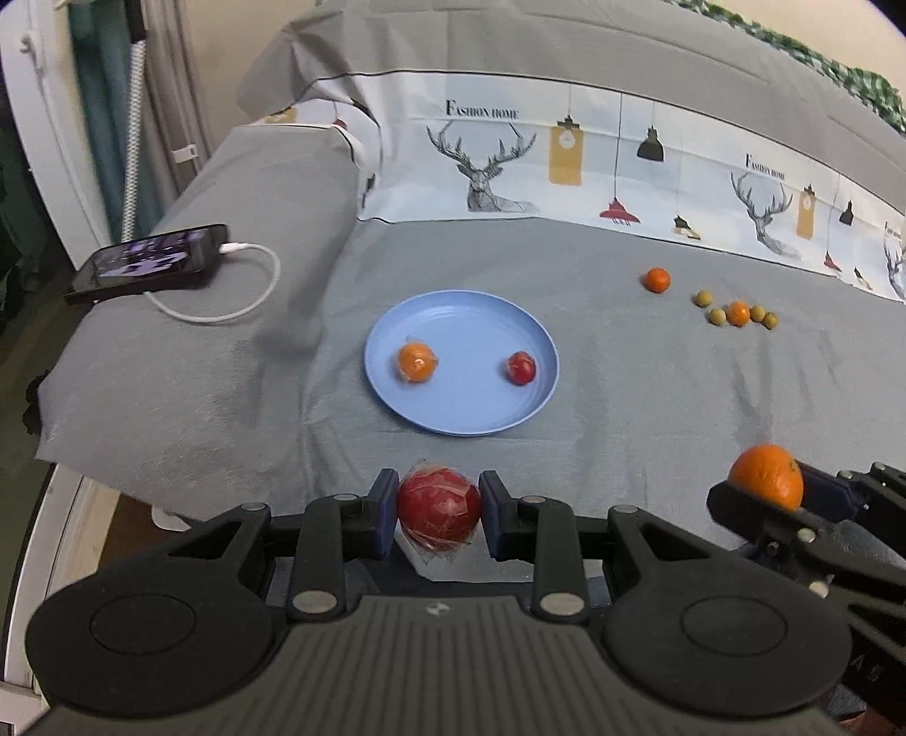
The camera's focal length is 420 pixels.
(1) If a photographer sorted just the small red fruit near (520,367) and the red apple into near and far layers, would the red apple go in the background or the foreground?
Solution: The foreground
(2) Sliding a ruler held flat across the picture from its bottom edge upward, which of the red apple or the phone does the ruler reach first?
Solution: The red apple
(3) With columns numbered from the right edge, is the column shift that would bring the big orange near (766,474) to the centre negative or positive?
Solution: Positive
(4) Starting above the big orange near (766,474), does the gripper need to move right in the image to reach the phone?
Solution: No
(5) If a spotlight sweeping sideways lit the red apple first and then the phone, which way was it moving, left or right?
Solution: Left
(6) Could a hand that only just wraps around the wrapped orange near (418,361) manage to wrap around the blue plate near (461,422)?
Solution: No
